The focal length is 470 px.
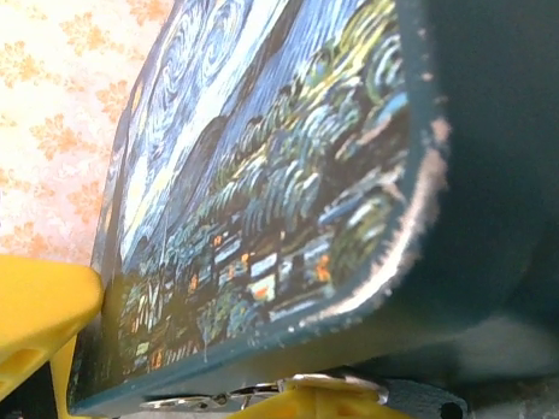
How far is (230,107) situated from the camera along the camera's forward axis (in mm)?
85

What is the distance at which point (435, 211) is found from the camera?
3.7 cm

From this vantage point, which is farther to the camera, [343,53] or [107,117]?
[107,117]

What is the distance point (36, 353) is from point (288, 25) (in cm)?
12.5

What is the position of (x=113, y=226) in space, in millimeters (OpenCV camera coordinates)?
(-54, 6, 160)

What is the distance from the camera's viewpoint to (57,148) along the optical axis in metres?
0.638

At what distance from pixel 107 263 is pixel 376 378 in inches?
4.11

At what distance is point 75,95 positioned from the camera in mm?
647

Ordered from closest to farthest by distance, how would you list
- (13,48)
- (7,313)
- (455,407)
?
1. (455,407)
2. (7,313)
3. (13,48)

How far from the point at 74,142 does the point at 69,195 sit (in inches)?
2.76

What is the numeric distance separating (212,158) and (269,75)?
2.1 cm

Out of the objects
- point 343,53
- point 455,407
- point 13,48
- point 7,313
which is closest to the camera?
point 343,53

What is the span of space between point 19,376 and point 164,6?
2.142 feet

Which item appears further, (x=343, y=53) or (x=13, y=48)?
(x=13, y=48)

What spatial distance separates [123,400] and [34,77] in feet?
2.040

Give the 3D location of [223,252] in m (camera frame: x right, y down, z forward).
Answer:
(-0.008, 0.006, 0.071)

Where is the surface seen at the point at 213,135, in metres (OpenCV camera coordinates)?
(-0.012, -0.014, 0.089)

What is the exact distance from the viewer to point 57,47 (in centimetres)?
63.7

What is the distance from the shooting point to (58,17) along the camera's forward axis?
63.8cm

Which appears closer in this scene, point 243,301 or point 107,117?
point 243,301

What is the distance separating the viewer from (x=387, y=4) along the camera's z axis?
0.161ft

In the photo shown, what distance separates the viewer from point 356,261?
0.139 ft

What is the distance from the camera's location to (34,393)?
8.01 inches
